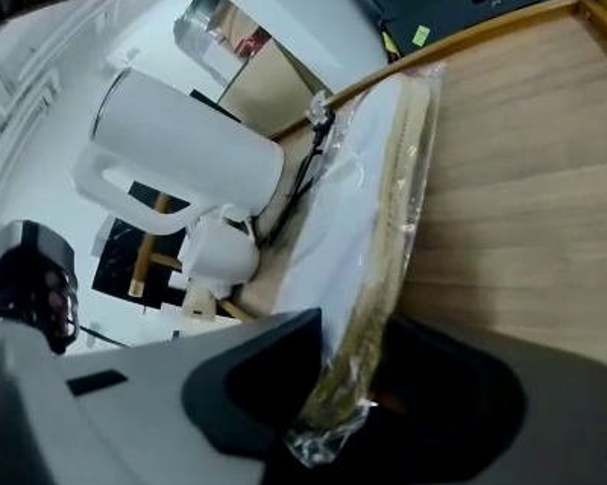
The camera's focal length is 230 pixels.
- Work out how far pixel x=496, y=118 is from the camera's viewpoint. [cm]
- 10.4 cm.
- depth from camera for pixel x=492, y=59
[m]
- 0.107 m.
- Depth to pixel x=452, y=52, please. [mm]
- 137 mm.
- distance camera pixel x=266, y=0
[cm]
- 37.7 cm.
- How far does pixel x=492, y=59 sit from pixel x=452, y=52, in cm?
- 4.4 cm.
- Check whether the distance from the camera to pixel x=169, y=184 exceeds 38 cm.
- No.
